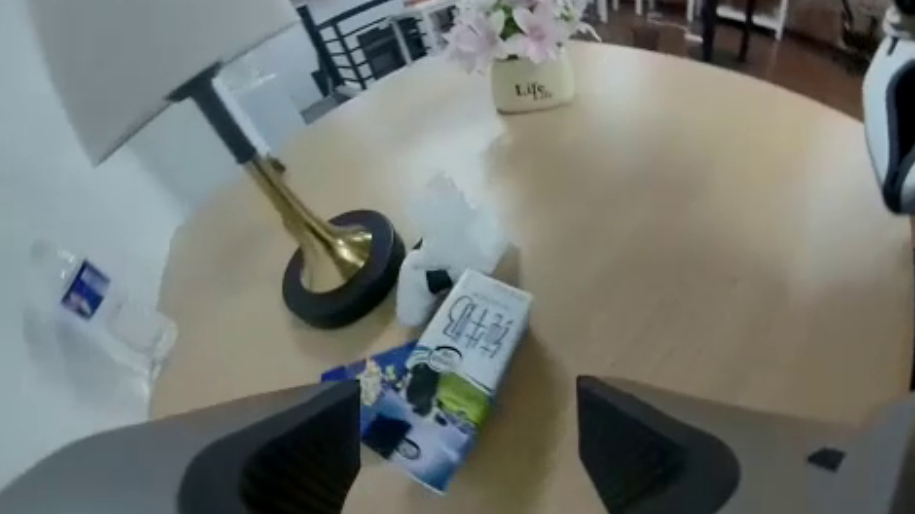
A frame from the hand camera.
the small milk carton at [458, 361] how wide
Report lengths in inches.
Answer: around 1.9 inches
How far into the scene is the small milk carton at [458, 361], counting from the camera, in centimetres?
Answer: around 15.0 centimetres
